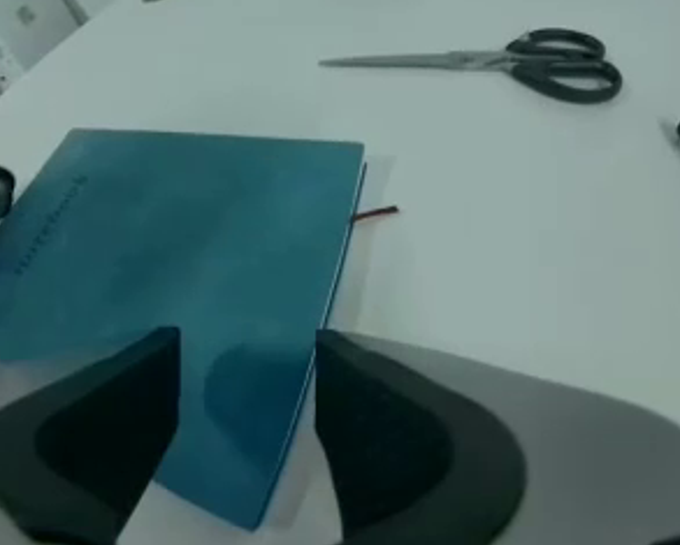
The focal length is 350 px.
### Which one's nearer, the point at <527, 147> or the point at <235, 437>? Answer in a sentence.
Depth-wise, of the point at <527, 147> and the point at <235, 437>, the nearer is the point at <235, 437>.

### Depth ordering question: the point at <483, 124> in front of the point at <212, 184> relative to the camera? Return a boolean.
False

### Check: the point at <546, 369> nearer than 2.2 inches to camera? Return a boolean.
False

### What depth would a depth sensor at the camera report for the point at <493, 240>? Answer in a sentence.
Relative to the camera, the point at <493, 240> sits at a depth of 5.8 inches.

